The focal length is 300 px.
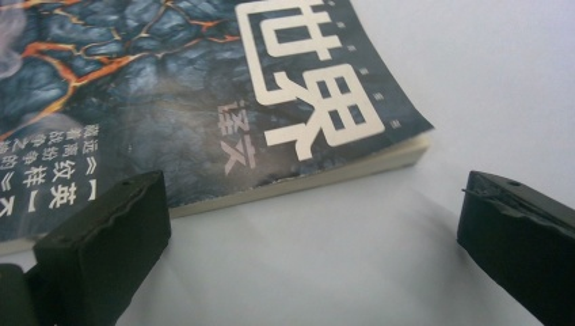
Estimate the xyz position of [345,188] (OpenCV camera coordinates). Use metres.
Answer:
(0.021, 0.009, 0.106)

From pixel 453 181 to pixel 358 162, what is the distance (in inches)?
1.44

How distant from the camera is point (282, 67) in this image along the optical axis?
120mm

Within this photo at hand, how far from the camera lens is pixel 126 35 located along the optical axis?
0.130 meters

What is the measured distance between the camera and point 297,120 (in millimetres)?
111

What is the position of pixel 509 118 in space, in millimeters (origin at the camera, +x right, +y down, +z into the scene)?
(91, -18, 119)

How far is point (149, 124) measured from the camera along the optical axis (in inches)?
4.06

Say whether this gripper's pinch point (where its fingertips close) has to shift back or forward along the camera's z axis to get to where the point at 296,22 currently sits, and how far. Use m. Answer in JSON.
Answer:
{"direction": "forward", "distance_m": 0.021}

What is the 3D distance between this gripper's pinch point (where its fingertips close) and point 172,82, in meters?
0.066

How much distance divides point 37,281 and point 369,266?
0.083 meters

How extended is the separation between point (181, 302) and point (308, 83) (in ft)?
0.297

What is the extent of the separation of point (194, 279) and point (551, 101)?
0.157 metres

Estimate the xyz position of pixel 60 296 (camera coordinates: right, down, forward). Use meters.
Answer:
(-0.042, 0.025, 0.054)

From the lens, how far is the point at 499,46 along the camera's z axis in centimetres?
13.7

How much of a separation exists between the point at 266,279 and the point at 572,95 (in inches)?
5.80

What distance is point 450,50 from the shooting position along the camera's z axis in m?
0.136

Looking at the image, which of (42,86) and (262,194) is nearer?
(262,194)

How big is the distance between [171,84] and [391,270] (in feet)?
0.335

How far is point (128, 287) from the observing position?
6.6 centimetres

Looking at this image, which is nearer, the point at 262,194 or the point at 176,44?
the point at 262,194

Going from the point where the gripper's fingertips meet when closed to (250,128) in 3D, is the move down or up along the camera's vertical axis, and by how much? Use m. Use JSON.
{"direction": "up", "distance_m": 0.022}

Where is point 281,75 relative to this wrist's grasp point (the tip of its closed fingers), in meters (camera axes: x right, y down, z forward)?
(-0.011, -0.043, 0.004)

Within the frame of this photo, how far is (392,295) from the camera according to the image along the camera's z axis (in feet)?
0.295

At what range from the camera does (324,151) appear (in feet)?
0.342
